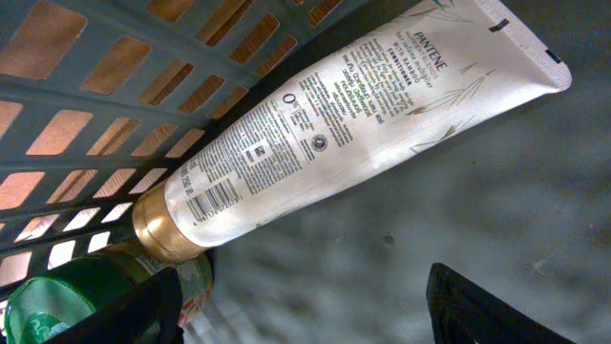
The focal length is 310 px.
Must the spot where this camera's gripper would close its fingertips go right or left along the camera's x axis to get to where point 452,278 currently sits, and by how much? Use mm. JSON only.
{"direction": "right", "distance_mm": 39}

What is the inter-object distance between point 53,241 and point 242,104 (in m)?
0.130

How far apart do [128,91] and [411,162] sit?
143 millimetres

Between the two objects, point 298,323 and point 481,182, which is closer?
point 481,182

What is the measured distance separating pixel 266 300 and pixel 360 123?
142mm

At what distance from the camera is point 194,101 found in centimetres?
15.4

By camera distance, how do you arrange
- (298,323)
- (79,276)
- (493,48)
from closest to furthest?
(493,48) < (79,276) < (298,323)

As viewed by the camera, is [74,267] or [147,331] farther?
[74,267]

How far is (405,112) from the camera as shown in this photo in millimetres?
128

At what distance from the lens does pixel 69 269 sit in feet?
0.472

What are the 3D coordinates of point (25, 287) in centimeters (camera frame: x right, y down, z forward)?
(-13.0, 5.3, 14.2)

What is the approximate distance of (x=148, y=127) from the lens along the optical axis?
147 millimetres

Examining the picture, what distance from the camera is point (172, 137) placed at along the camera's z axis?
0.168 metres

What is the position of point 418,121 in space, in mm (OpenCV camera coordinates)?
(46, -21, 128)

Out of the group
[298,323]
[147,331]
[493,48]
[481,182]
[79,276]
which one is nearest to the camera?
[147,331]

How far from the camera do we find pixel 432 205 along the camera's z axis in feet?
0.571

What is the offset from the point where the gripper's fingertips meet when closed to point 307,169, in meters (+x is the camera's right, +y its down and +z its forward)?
(0.002, -0.035, 0.047)

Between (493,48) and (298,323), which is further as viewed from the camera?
(298,323)

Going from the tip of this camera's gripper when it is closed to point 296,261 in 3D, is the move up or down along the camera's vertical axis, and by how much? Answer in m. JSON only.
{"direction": "down", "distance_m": 0.023}

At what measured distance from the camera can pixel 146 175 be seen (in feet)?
0.602

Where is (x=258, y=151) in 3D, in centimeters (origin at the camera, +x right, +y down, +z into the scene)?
(-2.2, -1.0, 14.4)

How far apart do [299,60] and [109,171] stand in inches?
4.59

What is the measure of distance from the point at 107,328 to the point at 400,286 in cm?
15.7

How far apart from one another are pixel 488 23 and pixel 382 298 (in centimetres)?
15.3

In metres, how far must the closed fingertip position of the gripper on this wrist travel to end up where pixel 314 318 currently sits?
0.123

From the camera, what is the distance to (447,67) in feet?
0.406

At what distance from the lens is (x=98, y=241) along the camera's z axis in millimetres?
202
